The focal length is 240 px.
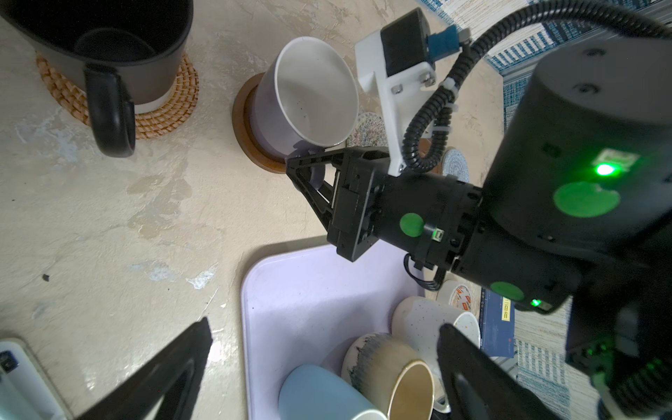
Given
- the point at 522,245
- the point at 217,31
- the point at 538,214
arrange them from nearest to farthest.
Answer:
the point at 538,214 < the point at 522,245 < the point at 217,31

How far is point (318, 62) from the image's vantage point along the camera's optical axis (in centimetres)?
22.5

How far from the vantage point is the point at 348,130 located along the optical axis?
0.23 m

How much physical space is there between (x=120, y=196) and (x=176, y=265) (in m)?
0.07

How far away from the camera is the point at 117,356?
19.5 centimetres

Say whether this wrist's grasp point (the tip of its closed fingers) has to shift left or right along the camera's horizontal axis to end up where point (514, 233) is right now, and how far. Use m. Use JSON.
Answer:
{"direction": "right", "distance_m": 0.090}

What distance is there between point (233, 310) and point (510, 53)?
86.4cm

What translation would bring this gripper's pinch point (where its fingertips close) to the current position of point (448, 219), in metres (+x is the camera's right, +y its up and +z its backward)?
(0.075, 0.042, -0.045)

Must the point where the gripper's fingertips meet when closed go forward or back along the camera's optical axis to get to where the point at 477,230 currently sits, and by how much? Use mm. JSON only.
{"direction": "forward", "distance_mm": 37}

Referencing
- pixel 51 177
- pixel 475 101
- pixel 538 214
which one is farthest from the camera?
pixel 475 101

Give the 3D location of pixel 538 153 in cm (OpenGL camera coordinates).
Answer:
(7.9, 1.7, -8.6)

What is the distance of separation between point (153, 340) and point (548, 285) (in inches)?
11.38

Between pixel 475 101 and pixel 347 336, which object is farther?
pixel 475 101

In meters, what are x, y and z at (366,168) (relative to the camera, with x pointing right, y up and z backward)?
(0.026, 0.019, -0.138)

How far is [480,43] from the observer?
0.14m

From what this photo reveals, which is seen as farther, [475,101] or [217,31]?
[475,101]

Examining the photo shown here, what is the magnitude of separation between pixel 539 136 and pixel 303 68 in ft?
0.67

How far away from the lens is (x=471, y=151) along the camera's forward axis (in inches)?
21.54

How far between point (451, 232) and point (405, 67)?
0.10 m

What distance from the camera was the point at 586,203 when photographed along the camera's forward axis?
0.08 m

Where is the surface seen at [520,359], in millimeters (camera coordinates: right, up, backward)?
(544, -403, -643)

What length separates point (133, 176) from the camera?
20.6 centimetres

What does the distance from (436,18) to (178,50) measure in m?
0.56

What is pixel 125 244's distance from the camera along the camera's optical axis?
0.659 ft

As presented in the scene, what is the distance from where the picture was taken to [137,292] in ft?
0.67

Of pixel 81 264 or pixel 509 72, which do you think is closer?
pixel 81 264

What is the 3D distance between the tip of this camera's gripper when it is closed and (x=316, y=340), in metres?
0.23
